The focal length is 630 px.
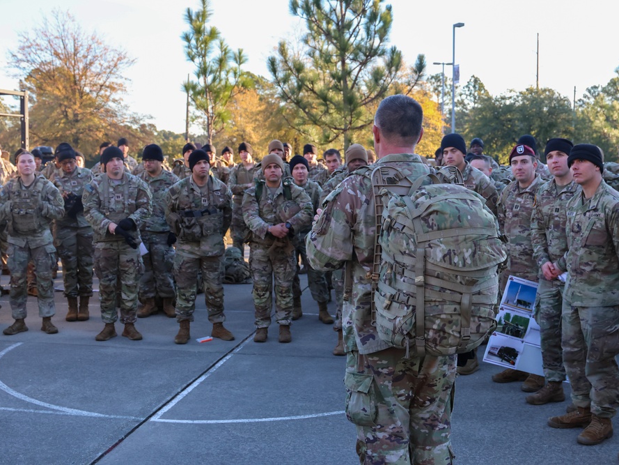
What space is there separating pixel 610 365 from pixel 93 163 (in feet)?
110

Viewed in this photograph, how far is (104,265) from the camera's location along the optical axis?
25.3 ft

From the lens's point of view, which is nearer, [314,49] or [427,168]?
[427,168]

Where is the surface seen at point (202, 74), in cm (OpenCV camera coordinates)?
(-326, -482, 1937)

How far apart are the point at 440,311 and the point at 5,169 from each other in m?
12.9

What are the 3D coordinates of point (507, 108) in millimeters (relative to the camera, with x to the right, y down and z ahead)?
(8939, -5602, 28350)

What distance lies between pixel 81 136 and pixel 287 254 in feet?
72.6

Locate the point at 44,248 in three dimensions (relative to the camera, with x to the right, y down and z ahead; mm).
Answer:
(-3309, 200, 7925)

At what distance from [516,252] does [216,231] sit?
350cm

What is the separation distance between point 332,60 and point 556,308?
1398cm

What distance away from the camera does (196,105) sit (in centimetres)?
1975

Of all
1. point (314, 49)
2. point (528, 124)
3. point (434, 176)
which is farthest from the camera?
point (528, 124)

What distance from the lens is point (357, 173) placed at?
10.0 feet

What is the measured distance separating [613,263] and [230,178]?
836 cm

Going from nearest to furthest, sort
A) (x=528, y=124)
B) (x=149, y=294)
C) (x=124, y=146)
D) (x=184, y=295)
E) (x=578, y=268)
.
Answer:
(x=578, y=268), (x=184, y=295), (x=149, y=294), (x=124, y=146), (x=528, y=124)

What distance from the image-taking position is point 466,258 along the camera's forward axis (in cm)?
269

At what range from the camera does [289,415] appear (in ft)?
17.0

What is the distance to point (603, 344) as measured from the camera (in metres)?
4.48

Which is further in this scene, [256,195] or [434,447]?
[256,195]

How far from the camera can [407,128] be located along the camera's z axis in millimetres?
3049

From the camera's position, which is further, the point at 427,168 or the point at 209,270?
the point at 209,270

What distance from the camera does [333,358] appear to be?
22.5 feet

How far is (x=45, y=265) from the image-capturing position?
793 cm
